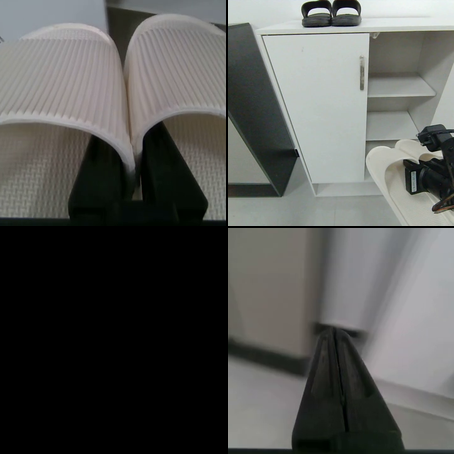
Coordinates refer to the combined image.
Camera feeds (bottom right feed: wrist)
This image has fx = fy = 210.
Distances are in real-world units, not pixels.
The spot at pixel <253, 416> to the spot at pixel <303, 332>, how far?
around 32.0 cm
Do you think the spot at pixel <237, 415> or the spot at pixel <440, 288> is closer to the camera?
the spot at pixel <440, 288>
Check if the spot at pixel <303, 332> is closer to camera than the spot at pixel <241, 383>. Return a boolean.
true
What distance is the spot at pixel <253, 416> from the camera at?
around 61.5 cm
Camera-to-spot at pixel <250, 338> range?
around 60.3 cm
